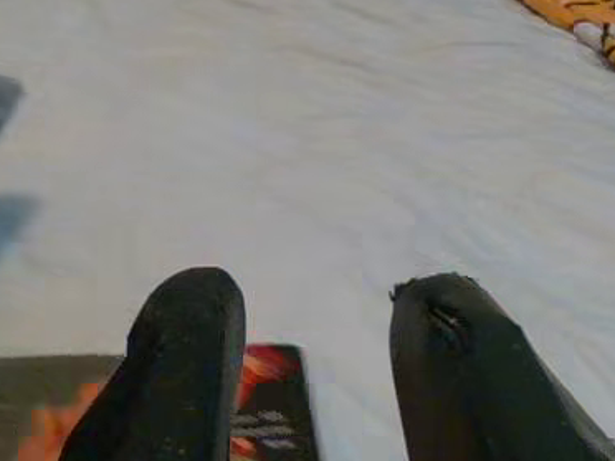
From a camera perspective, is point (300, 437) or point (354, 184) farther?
point (354, 184)

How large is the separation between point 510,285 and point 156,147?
0.23m

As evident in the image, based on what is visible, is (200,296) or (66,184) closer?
(200,296)

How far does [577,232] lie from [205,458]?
0.40 metres

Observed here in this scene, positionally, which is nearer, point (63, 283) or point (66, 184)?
point (63, 283)

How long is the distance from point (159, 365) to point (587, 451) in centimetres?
4.3

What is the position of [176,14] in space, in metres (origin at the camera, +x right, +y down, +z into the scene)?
(-0.120, -0.198, 0.612)

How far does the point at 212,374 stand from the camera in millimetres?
69

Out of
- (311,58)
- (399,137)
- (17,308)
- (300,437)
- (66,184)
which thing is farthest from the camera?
(311,58)

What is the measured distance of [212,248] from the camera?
367 mm

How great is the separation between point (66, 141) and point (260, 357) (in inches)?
8.91

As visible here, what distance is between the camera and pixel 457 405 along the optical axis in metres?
0.07

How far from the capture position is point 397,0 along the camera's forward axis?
2.254 feet

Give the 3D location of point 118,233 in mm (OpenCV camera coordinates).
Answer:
(-105, 2, 368)

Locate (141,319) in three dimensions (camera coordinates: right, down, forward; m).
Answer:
(-0.021, 0.011, 0.084)

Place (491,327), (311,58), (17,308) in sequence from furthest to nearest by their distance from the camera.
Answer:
(311,58) → (17,308) → (491,327)

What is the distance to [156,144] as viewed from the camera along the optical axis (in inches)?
17.44

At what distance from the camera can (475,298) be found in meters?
0.08

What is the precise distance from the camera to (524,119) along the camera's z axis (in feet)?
1.70

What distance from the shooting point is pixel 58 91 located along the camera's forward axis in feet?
1.58

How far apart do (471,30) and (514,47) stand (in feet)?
0.15

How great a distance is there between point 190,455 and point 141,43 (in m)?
0.55

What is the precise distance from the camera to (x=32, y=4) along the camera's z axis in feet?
1.97
